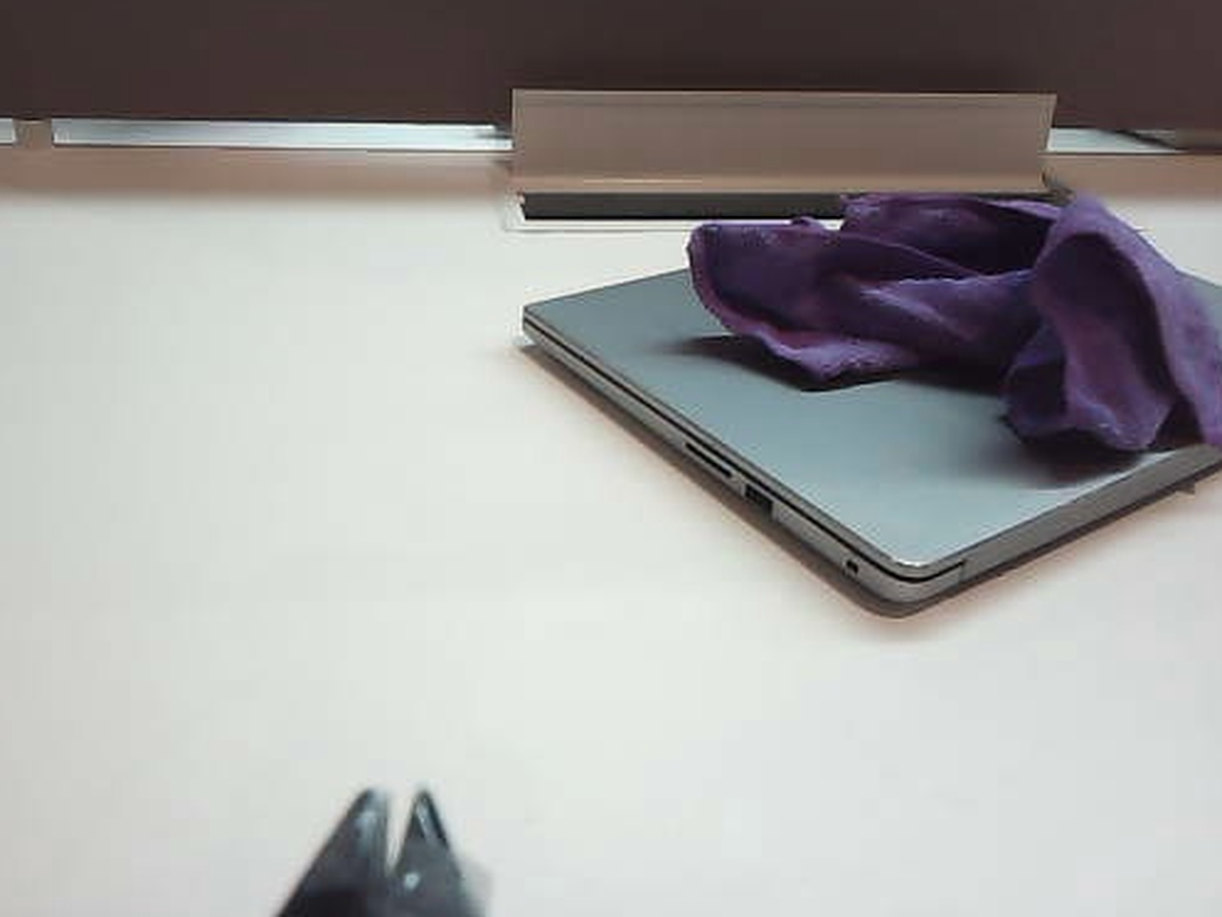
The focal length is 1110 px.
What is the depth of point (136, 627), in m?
0.343
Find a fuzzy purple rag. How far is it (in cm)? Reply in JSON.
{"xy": [1040, 297], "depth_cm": 40.5}
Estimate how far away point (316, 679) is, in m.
0.327
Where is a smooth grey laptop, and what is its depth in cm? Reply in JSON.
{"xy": [898, 476], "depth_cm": 39.6}
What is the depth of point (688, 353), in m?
0.475
